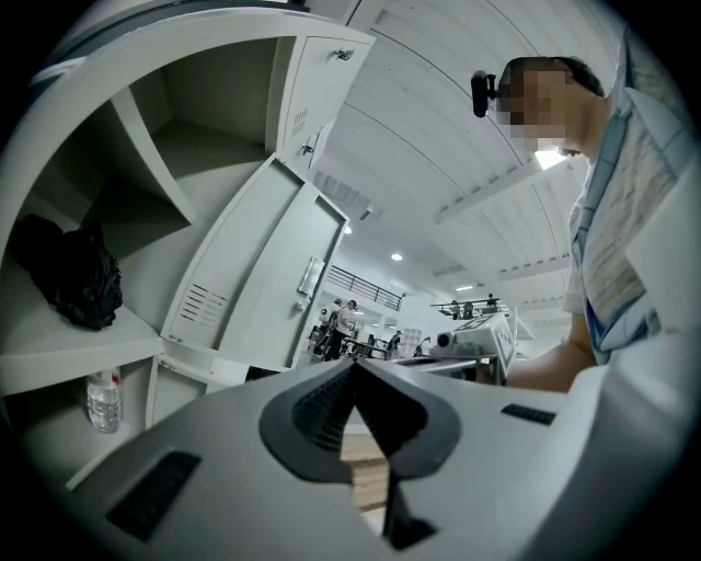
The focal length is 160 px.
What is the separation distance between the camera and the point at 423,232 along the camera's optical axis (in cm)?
209.4

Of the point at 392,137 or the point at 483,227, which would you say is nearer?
the point at 392,137

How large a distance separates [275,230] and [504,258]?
3204mm

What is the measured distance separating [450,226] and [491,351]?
7.828 ft

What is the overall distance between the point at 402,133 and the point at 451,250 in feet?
5.547

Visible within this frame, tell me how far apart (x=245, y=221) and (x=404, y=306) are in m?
4.977

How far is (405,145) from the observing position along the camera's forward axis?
1.329m

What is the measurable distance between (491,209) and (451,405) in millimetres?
2400

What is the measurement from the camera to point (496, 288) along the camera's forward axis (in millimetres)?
2626

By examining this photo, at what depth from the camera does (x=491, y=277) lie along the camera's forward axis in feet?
8.107

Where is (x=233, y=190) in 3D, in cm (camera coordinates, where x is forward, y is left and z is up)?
(26.9, 23.6, 18.1)

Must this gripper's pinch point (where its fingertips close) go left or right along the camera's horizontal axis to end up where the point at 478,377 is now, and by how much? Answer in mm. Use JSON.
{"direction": "right", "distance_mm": 130}

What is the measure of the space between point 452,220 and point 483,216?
16.67 inches

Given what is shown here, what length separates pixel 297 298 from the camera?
0.353 meters

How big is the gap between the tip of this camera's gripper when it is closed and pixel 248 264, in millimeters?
275

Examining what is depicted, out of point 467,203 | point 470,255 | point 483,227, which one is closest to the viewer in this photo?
point 467,203

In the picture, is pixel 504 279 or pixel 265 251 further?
pixel 504 279

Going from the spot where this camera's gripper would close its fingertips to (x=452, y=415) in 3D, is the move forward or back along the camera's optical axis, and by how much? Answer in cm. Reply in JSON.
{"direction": "back", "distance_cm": 6.9}

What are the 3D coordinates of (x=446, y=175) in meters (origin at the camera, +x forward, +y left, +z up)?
(1.466, -1.028, 1.122)

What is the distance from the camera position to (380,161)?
1586mm

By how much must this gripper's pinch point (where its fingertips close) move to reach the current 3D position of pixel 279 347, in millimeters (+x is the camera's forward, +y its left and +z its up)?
(206, 157, -90)

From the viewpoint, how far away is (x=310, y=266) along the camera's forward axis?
37.6cm

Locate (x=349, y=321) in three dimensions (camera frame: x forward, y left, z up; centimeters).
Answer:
(325.6, 2.0, -84.4)

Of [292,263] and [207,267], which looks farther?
[292,263]

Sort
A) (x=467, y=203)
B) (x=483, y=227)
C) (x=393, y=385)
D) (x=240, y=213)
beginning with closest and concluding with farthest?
1. (x=393, y=385)
2. (x=240, y=213)
3. (x=467, y=203)
4. (x=483, y=227)

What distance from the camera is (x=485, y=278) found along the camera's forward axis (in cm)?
249.7

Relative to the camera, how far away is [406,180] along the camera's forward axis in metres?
1.689
